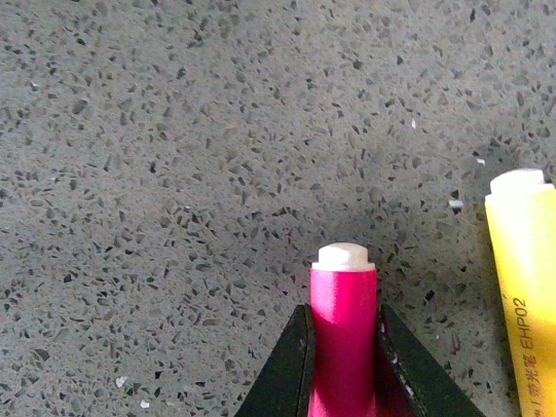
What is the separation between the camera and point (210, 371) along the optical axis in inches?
4.28

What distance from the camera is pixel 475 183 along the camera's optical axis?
0.332ft

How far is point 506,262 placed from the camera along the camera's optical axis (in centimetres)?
9.1

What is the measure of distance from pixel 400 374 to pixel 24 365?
0.350 ft

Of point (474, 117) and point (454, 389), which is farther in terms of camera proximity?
point (474, 117)

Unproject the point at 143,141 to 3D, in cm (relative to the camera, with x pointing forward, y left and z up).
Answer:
(11.6, 3.7, 1.9)

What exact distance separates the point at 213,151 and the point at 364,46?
4.9 cm

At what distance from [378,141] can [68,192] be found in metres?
0.088

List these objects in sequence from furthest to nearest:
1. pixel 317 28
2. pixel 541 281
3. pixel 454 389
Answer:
pixel 317 28, pixel 541 281, pixel 454 389

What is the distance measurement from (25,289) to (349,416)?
97 mm

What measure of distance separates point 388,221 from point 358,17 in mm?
54

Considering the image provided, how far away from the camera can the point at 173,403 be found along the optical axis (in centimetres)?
11.0

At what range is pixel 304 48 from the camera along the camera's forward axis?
11.1 cm

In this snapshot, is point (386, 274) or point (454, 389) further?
point (386, 274)

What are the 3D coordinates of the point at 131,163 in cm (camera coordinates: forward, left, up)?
(11.7, 4.1, 1.2)

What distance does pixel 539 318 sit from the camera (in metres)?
0.087

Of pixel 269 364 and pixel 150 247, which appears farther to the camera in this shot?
pixel 150 247

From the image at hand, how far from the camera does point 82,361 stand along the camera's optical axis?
0.377 feet

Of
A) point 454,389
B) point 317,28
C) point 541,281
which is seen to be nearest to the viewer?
point 454,389

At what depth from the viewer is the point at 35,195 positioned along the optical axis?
0.121m

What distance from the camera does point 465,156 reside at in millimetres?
102

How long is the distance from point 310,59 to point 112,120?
58 millimetres

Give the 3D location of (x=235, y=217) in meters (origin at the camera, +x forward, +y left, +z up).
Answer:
(0.111, 0.011, -0.002)
